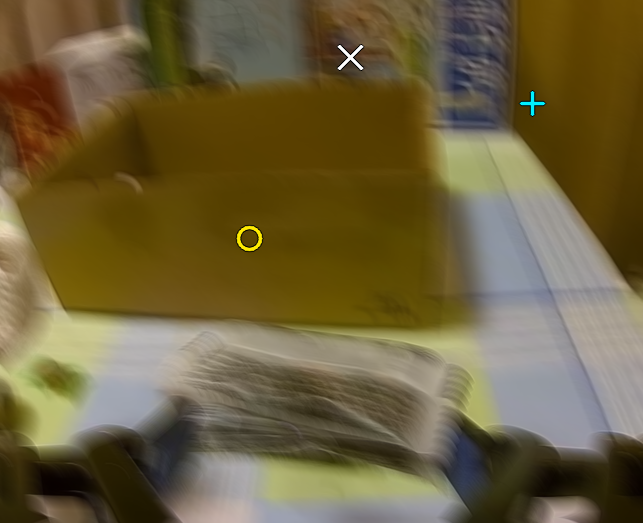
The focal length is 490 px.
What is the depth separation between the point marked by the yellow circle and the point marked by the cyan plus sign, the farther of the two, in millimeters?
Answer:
approx. 404mm
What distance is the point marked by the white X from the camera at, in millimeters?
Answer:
approx. 630mm
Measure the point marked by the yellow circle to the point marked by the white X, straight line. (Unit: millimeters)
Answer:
approx. 404mm
